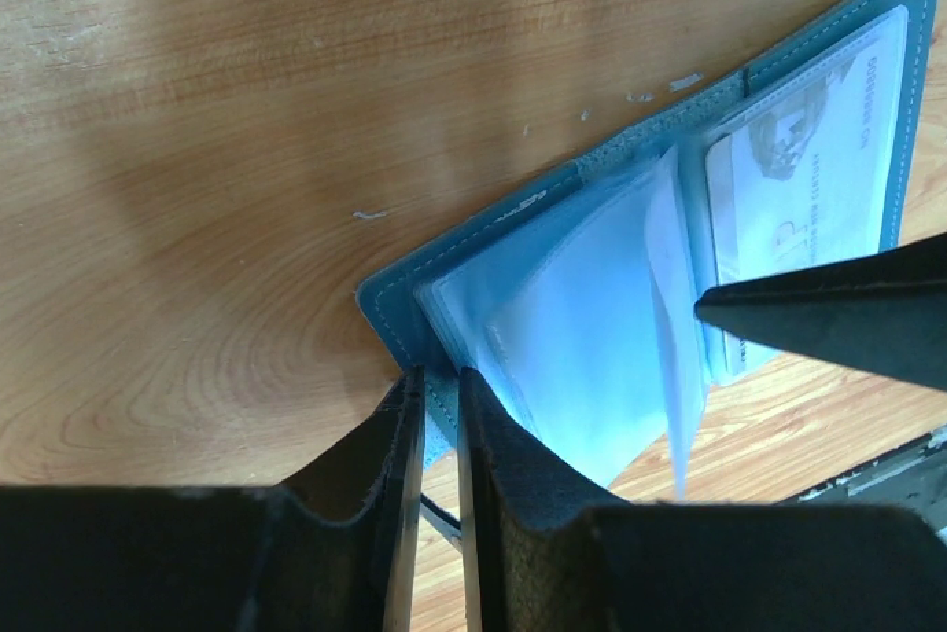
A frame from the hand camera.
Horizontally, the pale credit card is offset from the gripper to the right.
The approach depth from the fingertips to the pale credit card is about 42 mm.
